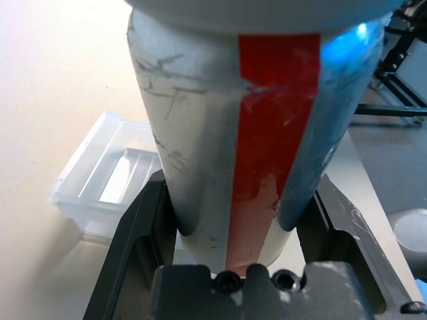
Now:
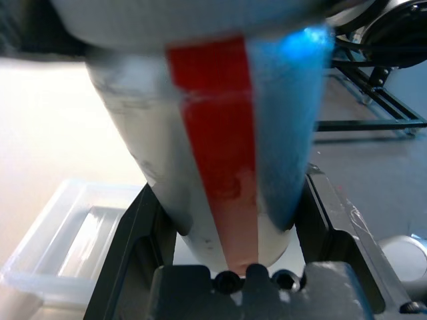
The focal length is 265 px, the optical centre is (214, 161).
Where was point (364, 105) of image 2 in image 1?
[374, 90]
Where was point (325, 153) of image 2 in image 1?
hidden
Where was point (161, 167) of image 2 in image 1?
moved
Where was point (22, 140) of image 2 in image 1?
[48, 80]
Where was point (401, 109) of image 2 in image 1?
[412, 95]
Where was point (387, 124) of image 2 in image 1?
[395, 110]
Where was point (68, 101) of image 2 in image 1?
[91, 47]
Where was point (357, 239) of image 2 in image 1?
on the gripper
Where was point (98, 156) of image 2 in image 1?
[127, 103]
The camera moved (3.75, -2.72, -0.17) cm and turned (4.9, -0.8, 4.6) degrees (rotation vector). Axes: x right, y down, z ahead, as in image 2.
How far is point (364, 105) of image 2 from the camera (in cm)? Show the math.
In image 1: (374, 90)
Lens distortion: small
Corrected for the turn = (374, 90) rotated by (-4.9, 0.8, -4.6) degrees = (370, 101)
Parallax in x = 370 − 364 = 6 px, too small to triangulate
Estimated depth ≈ 153.6 cm
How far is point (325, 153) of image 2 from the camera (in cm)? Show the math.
In image 1: hidden, so can't triangulate
Estimated depth ≈ 122.3 cm
